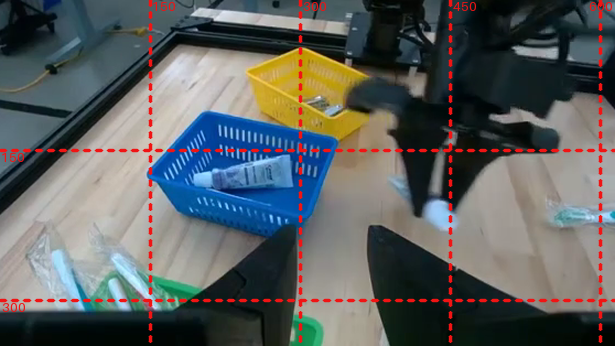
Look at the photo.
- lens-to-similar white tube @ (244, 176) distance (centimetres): 36.8
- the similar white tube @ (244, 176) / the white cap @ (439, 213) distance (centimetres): 19.1
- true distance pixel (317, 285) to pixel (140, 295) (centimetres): 14.3
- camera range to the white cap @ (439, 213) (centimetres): 29.3
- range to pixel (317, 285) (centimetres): 30.4
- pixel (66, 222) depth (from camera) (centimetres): 34.0
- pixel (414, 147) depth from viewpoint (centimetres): 28.4
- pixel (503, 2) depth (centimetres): 24.1
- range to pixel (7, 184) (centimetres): 35.1
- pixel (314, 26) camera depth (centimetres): 71.3
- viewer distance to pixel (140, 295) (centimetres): 22.0
